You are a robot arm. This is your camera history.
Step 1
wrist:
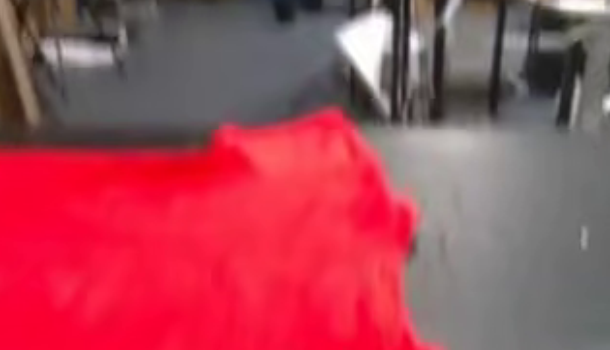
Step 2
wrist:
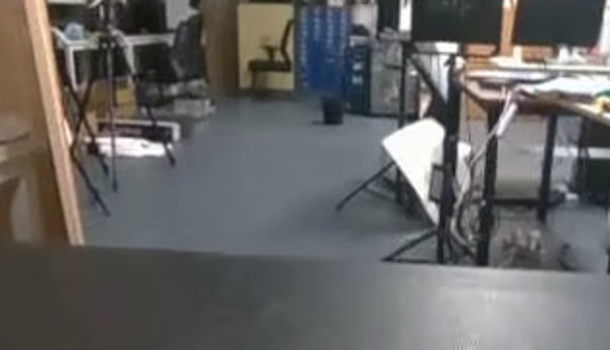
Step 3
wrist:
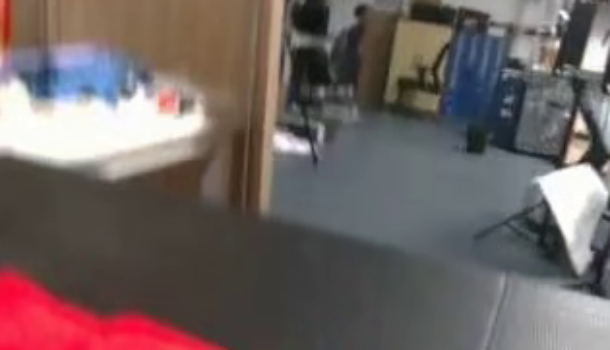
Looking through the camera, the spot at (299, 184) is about 397.5 centimeters away.
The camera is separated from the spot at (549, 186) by 300.6 centimeters.
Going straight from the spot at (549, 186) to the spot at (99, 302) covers 289.6 centimeters.
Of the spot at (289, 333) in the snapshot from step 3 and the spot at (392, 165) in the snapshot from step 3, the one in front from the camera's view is the spot at (289, 333) in the snapshot from step 3.
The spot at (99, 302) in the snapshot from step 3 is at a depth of 42.2 centimeters.
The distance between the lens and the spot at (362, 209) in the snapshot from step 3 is 359.9 centimeters.
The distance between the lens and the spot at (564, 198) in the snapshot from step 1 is 61.5 centimeters.
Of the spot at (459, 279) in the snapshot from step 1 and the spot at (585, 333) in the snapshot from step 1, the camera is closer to the spot at (585, 333) in the snapshot from step 1.
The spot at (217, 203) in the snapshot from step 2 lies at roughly 362.6 centimeters from the camera.
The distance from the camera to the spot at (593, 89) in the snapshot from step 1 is 156.8 centimeters.
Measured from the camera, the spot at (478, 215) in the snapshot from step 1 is 58.1 centimeters away.
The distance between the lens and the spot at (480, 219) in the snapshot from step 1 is 57.2 centimeters.
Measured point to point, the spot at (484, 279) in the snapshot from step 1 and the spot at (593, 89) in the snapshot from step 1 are 127.9 centimeters apart.
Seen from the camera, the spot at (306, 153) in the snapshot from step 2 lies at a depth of 476.3 centimeters.
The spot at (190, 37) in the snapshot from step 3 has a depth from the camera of 152.7 centimeters.
